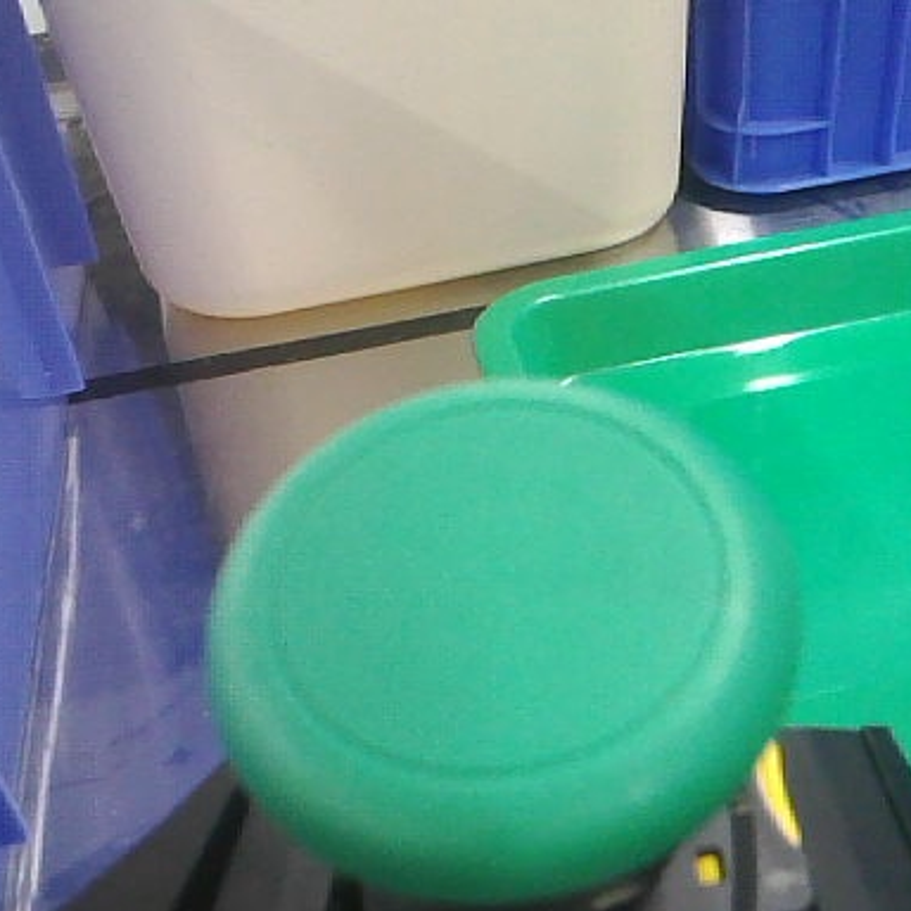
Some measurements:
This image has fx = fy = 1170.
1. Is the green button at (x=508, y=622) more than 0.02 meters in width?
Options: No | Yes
Yes
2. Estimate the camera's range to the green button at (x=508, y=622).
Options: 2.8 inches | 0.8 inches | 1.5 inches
2.8 inches
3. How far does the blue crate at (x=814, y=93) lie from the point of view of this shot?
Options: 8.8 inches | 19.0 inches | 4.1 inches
19.0 inches
